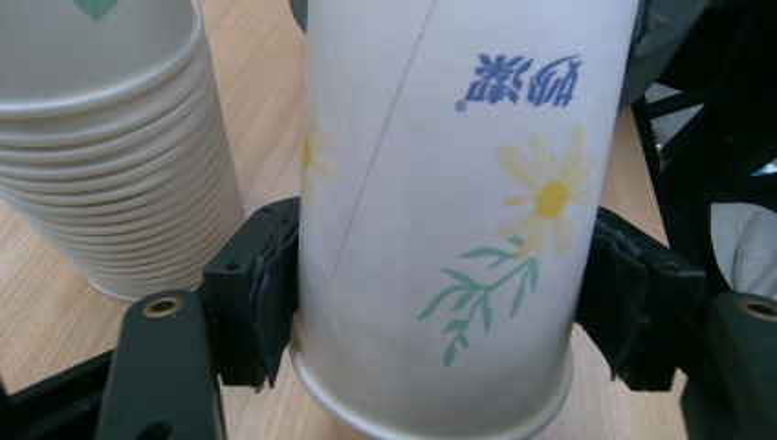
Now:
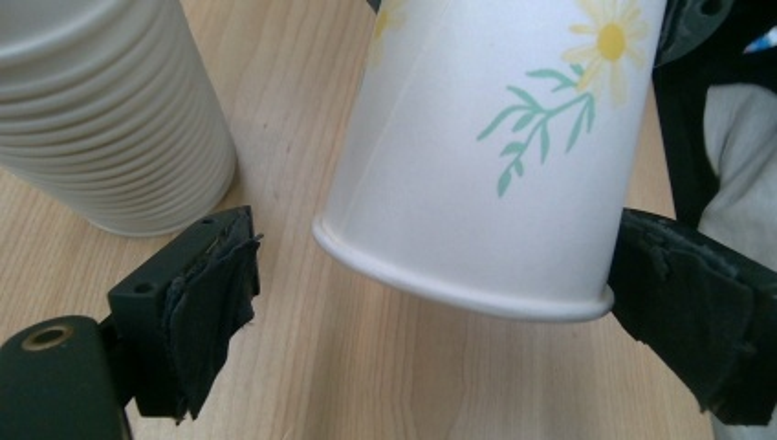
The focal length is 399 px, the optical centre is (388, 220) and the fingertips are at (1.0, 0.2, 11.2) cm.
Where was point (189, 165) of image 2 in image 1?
[198, 232]
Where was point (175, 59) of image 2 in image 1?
[198, 136]
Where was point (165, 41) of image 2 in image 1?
[191, 119]
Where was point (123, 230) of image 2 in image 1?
[119, 293]
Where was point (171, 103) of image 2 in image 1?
[189, 171]
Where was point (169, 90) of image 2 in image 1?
[190, 159]
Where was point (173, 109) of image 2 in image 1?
[190, 176]
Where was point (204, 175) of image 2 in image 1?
[210, 244]
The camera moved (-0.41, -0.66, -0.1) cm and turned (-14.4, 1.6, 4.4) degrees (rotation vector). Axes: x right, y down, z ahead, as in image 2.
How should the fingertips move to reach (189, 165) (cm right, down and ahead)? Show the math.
Same point in image 1: (198, 232)
Lens distortion: small
Without the rotation = (198, 232) rotated by (14.4, -1.6, -4.4) degrees = (178, 146)
Disparity in y = 146 - 165 = -19 px
Pixels from centre = 146 - 220 = -74 px
Depth = (focal length × move down - pixels from centre × move ahead) / disparity = (399 × (-0.66) - (-74) × (-0.1)) / (-19) = (-263.34 - 7.4) / (-19) = -270.74 / (-19) = 14.2 cm
Right of the camera = (x - centre x) × depth / focal length = (189 - 388) × 14.2 / 399 = -7.1 cm
Down from the camera = (y - centre y) × depth / focal length = (165 - 220) × 14.2 / 399 = -2.0 cm
Offset = (right, down, depth) - fingertips = (-7.1, -2.0, 14.2) - (1.0, 0.2, 11.2) = (-8.1, -2.2, 3.0) cm
Would closing now pinch that exact spot? no
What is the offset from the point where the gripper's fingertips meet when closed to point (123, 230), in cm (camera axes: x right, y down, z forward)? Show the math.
Same point in image 1: (119, 293)
Lens distortion: small, but the point shifts too little to triangulate reliably
Estimated depth ≈ 16.4 cm
Right of the camera = (x - centre x) × depth / focal length = (123 - 388) × 16.4 / 399 = -10.9 cm
Down from the camera = (y - centre y) × depth / focal length = (230 - 220) × 16.4 / 399 = 0.4 cm
Offset = (right, down, depth) - fingertips = (-10.9, 0.4, 16.4) - (1.0, 0.2, 11.2) = (-11.9, 0.2, 5.2) cm
Would closing now pinch that exact spot? no
